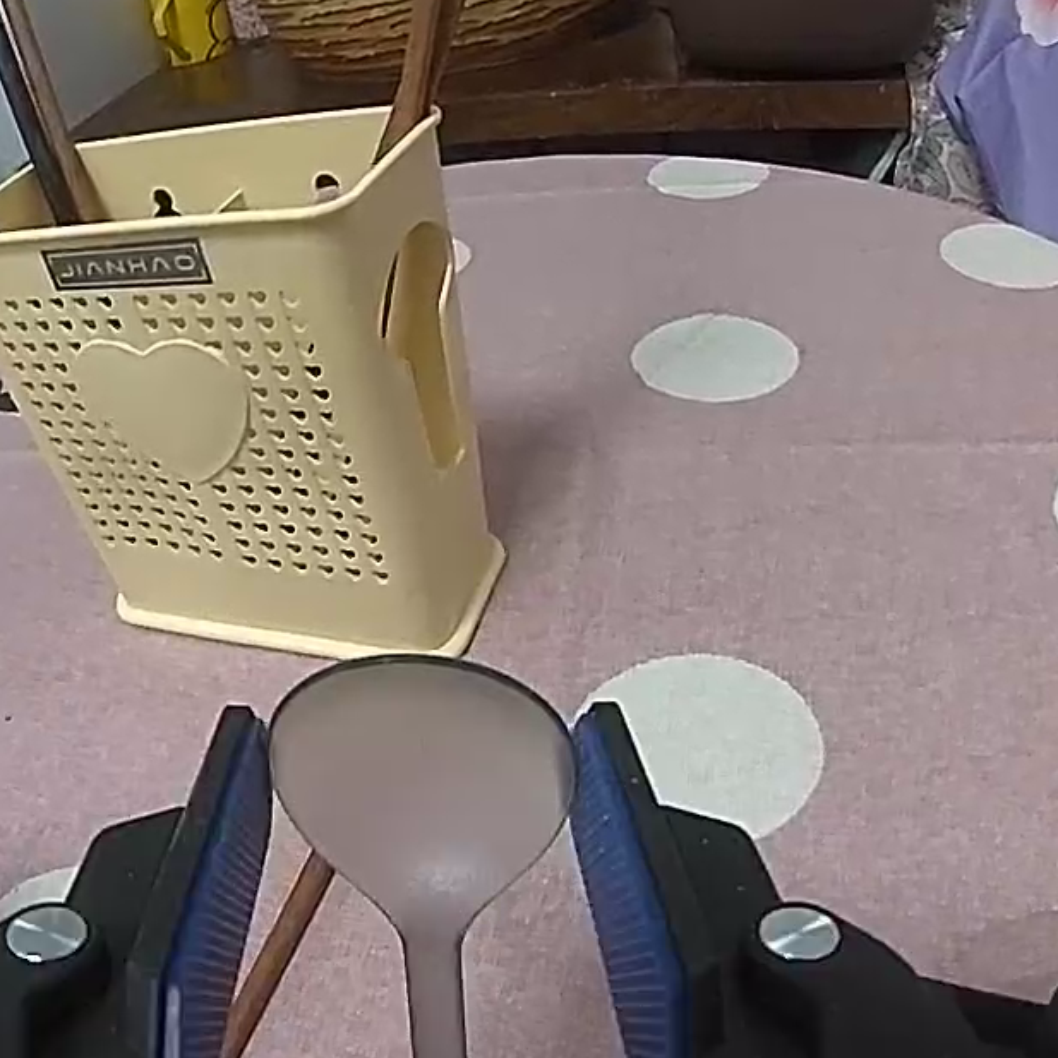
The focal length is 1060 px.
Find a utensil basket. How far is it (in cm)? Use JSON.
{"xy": [232, 371], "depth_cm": 27.0}
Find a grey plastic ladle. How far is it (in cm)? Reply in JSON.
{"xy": [422, 772], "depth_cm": 11.6}
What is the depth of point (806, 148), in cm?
76.7
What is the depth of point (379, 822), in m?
0.113
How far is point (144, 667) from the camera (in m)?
0.348
